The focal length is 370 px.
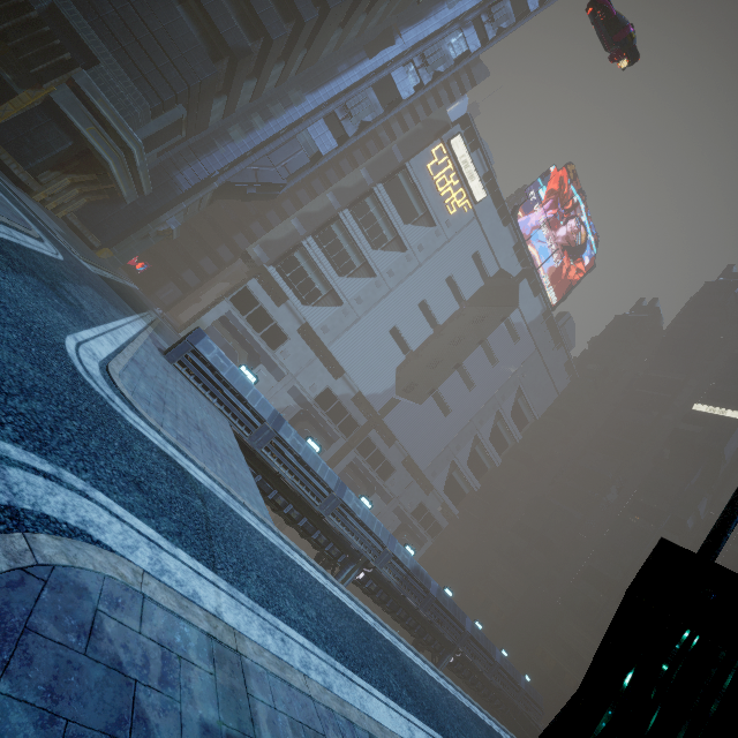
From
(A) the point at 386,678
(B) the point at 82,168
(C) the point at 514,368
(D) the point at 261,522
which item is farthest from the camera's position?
(C) the point at 514,368

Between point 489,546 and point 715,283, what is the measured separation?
228 feet

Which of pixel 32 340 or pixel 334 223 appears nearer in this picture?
pixel 32 340

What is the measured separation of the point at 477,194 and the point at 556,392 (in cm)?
3935

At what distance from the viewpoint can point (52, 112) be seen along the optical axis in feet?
64.5

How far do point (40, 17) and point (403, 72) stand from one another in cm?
3427

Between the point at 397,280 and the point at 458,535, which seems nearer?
the point at 397,280

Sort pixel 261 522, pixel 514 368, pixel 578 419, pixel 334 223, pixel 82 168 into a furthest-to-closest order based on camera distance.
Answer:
pixel 578 419 > pixel 514 368 > pixel 334 223 > pixel 82 168 > pixel 261 522

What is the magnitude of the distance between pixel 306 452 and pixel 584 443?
6592 centimetres

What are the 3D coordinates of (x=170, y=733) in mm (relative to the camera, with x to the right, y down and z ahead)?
(-1324, 2430, 2457)

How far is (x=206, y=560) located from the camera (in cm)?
480

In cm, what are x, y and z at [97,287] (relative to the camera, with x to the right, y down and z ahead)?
(-1163, -348, 1580)

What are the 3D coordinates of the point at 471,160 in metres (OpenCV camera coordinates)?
(14.44, -29.45, 52.22)

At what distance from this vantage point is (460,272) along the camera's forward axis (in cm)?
5541

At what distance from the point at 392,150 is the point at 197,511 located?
55.4 m

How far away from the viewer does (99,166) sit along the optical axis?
883 inches

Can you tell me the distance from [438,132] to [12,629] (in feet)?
209

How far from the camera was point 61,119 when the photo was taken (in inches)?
782

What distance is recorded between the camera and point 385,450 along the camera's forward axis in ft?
178

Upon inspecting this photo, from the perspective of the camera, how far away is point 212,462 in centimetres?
899

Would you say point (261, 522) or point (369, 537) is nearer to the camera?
point (261, 522)

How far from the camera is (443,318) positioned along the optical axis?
181 feet

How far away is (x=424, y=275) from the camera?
52.5m
